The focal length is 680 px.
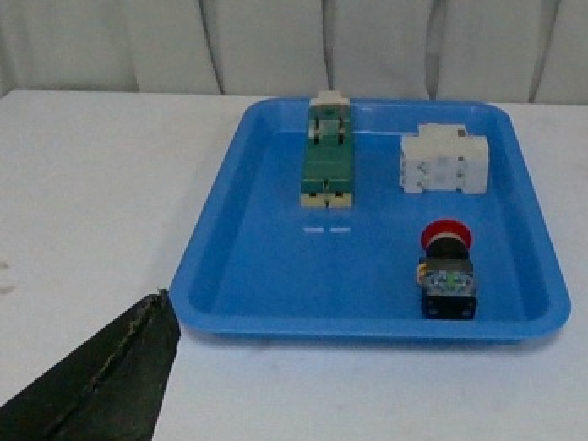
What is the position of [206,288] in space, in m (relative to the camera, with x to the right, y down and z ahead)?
(-0.059, 0.046, 0.485)

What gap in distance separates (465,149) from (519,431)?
26.1 cm

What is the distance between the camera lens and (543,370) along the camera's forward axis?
42.5cm

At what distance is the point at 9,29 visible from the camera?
73.6 centimetres

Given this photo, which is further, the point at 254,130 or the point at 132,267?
the point at 254,130

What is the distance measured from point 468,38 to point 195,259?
1.242 feet

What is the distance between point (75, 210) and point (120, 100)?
0.209 m

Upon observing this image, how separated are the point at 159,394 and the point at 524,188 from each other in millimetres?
482

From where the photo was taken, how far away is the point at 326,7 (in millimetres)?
682

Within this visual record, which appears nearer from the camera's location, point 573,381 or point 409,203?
point 573,381

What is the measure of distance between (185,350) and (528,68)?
45.9cm

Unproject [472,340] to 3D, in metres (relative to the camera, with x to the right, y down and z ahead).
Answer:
(0.111, 0.075, 0.418)

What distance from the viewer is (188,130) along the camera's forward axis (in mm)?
707

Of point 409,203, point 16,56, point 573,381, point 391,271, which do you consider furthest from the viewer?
point 16,56

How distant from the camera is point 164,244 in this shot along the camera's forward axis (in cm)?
55.6

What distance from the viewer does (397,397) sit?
1.372 feet

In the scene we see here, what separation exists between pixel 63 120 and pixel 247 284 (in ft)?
1.128

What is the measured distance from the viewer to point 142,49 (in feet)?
2.392

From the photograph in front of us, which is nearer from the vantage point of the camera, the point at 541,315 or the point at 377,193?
the point at 541,315

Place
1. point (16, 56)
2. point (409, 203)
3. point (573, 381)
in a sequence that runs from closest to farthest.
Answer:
point (573, 381), point (409, 203), point (16, 56)

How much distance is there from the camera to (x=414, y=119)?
2.196 ft

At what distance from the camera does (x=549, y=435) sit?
0.388m

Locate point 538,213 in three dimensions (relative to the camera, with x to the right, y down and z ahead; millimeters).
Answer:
(188, -5, 504)
